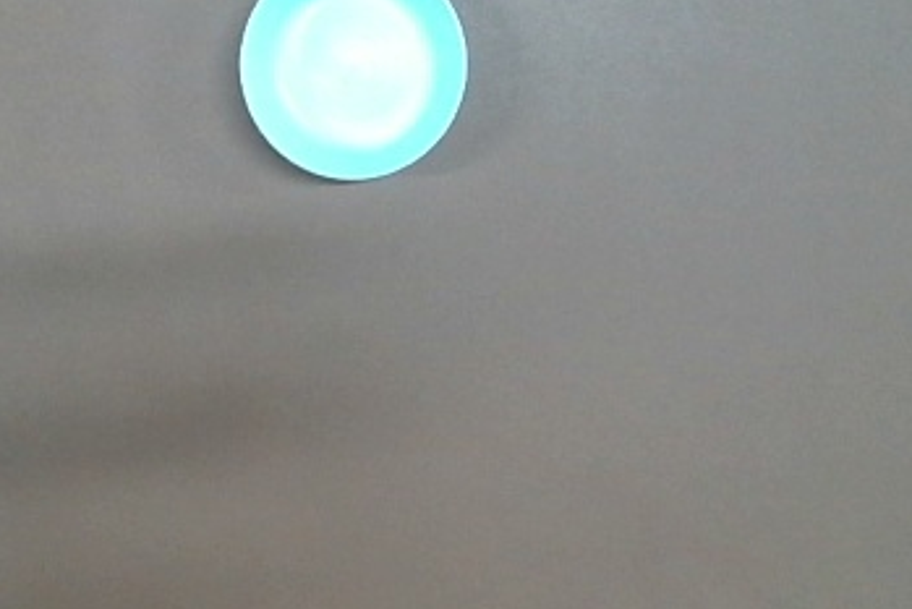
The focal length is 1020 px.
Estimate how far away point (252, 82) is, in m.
0.553
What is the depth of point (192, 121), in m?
0.584
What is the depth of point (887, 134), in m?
0.574
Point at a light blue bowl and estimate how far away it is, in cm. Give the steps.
Location: (351, 53)
Edge pixels: (241, 64), (466, 64)
Size in pixels = 466 - 241 = 225 px
True size ≈ 12.2 cm
Distance from the camera = focal length × true size / size in pixels = 1020 × 12.2 / 225 = 55.3 cm
